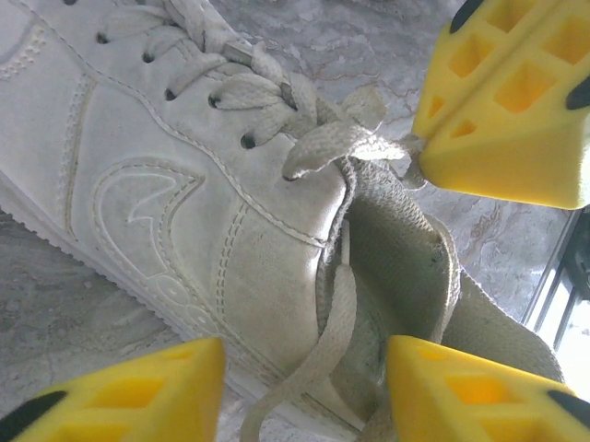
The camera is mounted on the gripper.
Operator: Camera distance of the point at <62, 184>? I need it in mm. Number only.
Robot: 104
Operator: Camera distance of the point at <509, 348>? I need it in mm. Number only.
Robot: 114
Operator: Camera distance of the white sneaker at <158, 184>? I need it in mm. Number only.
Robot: 96
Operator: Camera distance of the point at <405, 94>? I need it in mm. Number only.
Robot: 264
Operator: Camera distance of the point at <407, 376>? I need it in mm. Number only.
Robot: 77
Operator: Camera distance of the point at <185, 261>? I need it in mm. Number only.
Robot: 97
